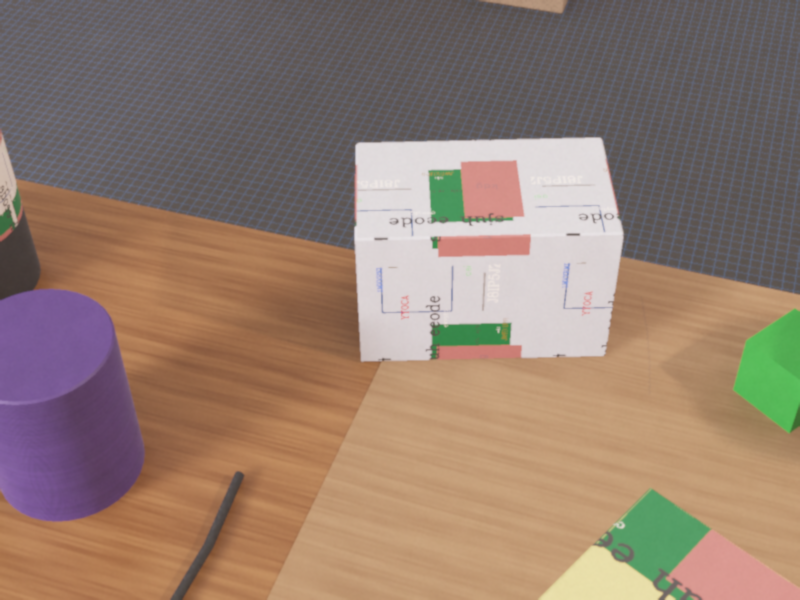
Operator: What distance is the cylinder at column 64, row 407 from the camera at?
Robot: 45.7 cm.
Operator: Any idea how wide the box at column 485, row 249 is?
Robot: 11.1 cm.
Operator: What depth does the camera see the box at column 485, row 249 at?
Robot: 51.4 cm.
